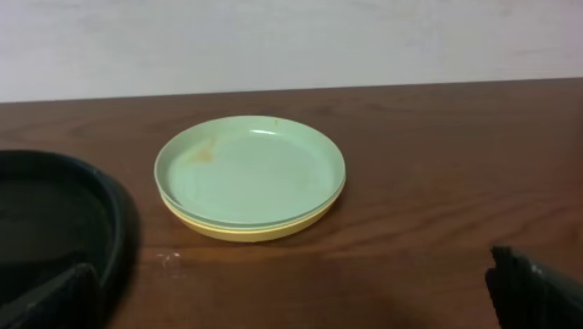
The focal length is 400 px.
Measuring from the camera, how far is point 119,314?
281mm

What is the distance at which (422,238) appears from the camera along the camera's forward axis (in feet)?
1.118

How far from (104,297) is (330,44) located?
0.450m

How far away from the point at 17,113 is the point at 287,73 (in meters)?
0.396

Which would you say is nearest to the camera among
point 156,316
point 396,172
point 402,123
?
point 156,316

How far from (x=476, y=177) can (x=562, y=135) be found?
0.166 meters

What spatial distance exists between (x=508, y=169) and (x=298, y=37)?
1.079ft

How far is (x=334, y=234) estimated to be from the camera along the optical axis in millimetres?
346

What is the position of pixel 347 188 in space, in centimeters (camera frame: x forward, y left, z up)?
(40.2, -5.6, -2.4)

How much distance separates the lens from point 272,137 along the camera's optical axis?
0.458 meters

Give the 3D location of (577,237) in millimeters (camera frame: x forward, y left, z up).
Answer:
(340, -243, -61)

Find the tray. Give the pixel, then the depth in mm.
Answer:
(9, 219), 358 mm

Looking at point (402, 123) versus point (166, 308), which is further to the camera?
point (402, 123)

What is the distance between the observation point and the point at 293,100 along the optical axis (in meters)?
0.582

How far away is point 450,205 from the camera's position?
37.6cm

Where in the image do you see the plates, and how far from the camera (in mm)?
(250,176), 407 mm

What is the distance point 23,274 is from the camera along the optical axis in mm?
307

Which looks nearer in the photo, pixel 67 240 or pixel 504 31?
pixel 67 240

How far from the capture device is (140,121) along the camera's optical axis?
530mm
